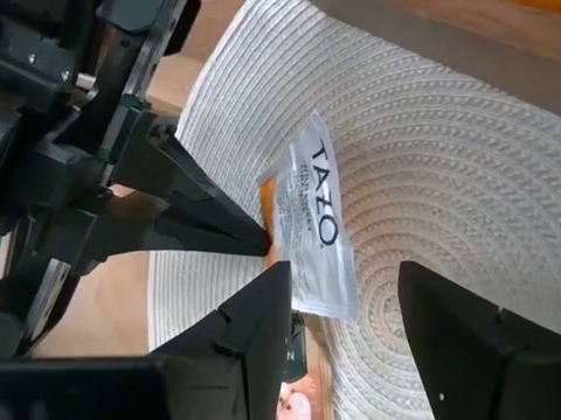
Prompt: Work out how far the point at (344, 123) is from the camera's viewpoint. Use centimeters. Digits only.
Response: 16.4

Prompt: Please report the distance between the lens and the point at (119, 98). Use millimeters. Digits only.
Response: 159

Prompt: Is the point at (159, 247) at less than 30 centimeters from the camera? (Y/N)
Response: Y

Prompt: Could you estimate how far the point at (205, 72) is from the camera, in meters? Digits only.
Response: 0.241

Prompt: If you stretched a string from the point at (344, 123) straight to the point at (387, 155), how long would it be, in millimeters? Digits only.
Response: 27

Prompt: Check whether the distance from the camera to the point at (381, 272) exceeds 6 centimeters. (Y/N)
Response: Y

